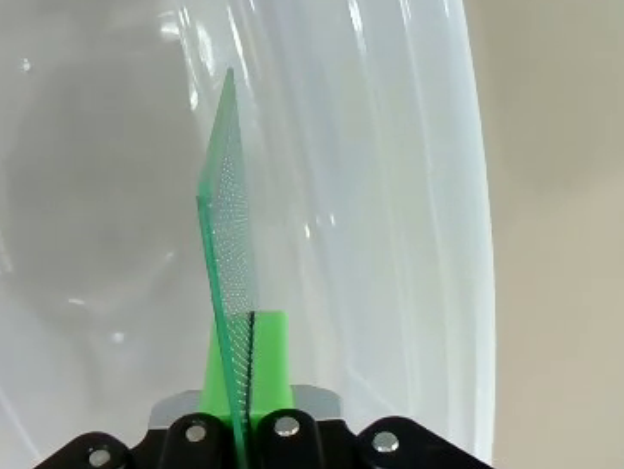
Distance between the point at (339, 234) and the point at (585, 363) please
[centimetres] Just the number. 20
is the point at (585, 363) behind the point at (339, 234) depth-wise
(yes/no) Yes.
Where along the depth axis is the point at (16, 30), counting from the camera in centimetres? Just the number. 19
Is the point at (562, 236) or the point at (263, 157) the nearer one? point at (263, 157)
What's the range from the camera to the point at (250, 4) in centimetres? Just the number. 22
